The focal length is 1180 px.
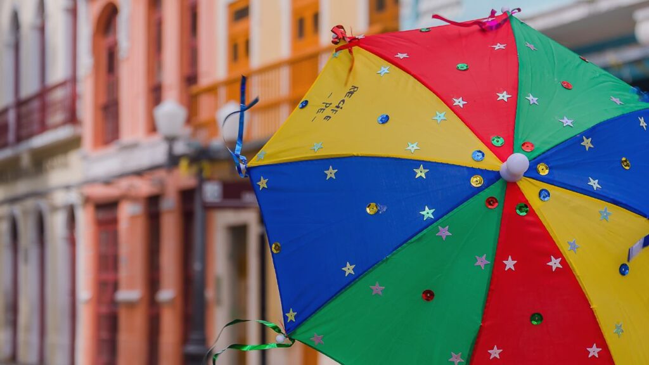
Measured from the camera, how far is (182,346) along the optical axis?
1620cm

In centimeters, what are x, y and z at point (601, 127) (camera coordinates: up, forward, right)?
(16, 340, 80)

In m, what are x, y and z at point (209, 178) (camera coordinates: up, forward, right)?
(0.05, 13.70, -1.34)

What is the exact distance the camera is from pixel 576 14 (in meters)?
9.44

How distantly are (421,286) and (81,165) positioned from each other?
56.0 ft

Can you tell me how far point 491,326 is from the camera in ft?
10.4

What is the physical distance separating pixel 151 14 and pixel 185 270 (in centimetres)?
405

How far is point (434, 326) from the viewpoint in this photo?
320cm

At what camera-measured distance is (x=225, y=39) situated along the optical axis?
15539mm

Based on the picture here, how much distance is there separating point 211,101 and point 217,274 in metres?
2.27

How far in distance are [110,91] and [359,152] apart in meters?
16.2

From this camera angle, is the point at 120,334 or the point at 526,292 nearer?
the point at 526,292

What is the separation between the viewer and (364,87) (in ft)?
11.5

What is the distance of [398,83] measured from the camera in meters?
3.45

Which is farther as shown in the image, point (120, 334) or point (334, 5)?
point (120, 334)

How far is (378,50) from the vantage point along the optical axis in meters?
3.58

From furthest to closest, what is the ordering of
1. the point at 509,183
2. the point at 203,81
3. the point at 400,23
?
the point at 203,81 > the point at 400,23 > the point at 509,183

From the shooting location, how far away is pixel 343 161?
11.0 feet

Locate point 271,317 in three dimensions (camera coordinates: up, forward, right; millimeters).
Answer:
(-1597, 13938, -625)

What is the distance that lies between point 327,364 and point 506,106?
975 cm

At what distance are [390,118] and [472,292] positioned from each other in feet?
1.81

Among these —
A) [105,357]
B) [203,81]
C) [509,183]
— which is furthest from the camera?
[105,357]

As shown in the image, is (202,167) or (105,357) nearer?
(202,167)
